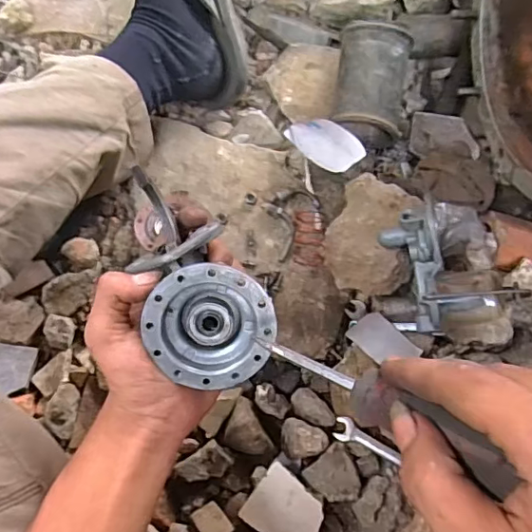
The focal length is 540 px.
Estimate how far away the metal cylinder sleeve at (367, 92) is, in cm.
60.7
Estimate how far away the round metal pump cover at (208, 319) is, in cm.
33.4
